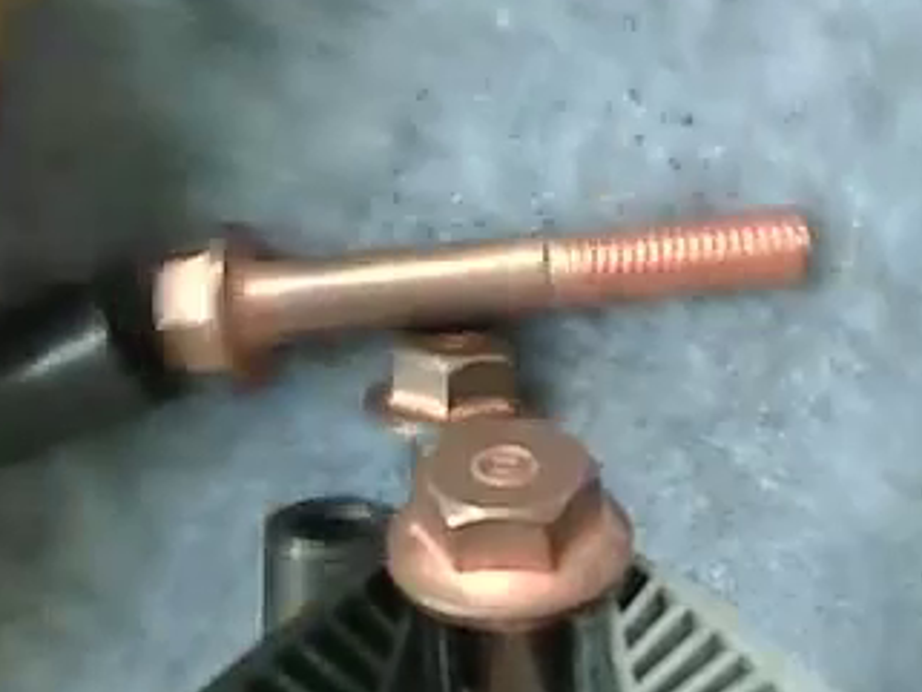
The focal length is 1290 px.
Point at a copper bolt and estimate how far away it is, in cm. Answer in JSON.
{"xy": [231, 302], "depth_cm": 16.3}
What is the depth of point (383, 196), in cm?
16.9
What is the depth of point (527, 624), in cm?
11.6
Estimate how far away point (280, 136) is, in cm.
17.0
